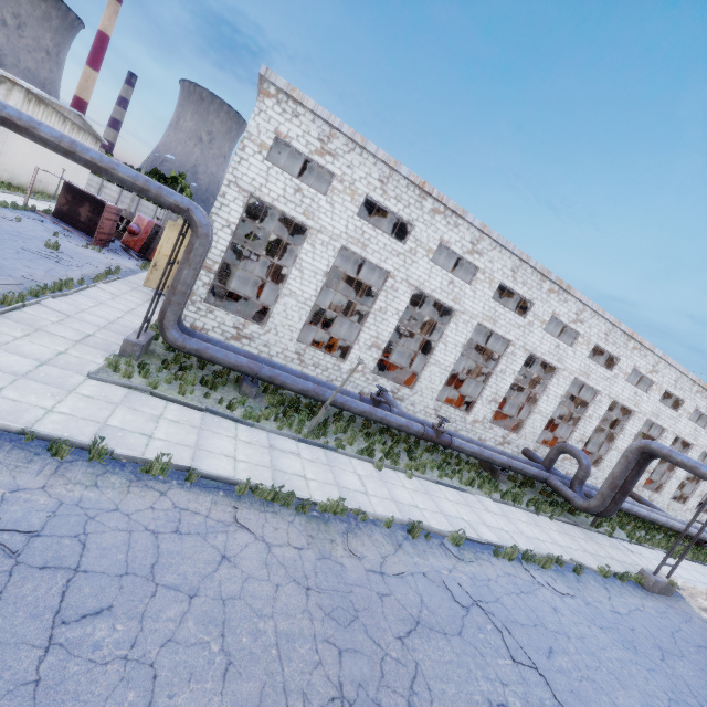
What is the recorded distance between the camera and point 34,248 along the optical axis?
17750 millimetres

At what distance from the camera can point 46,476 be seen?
5.95m

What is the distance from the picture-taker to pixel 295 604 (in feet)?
19.4

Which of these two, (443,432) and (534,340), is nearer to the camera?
(443,432)

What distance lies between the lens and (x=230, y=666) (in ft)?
15.1

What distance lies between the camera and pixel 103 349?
1112cm

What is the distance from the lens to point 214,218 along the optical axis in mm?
14891

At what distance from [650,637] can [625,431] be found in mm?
20099

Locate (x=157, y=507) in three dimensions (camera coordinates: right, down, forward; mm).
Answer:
(-3569, 2805, 6434)

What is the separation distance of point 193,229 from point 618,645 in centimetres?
1669

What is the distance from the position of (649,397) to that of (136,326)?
33257 millimetres

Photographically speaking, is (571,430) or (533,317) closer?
(533,317)

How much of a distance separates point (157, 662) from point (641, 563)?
21010mm

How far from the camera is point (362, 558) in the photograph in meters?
7.75

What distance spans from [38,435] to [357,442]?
9.72 m

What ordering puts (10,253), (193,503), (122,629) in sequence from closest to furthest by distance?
(122,629), (193,503), (10,253)

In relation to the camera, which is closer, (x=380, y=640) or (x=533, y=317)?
(x=380, y=640)

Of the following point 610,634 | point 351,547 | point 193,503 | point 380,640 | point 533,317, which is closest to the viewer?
point 380,640

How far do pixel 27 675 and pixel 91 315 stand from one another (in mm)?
12435

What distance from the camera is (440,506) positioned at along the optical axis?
1209 centimetres

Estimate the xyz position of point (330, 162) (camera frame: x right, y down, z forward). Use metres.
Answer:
(-1.00, -8.38, 15.55)

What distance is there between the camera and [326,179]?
885 inches

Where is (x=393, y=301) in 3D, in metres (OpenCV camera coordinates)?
(2.08, -2.71, 18.27)
